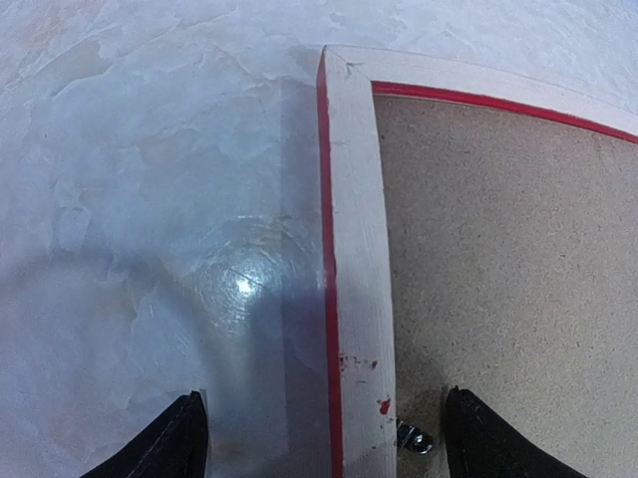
Question: What's the range from the camera to point (226, 197)?
Answer: 11.3 cm

Question: What is the depth value of point (178, 106)?
Answer: 11.8 cm

Question: I want to know how far point (259, 395) is from the camera.
Answer: 10.1 cm

Question: please estimate depth for point (395, 208)
Answer: 11.3 cm

Question: Say the depth of point (171, 323).
Answer: 10.2 cm

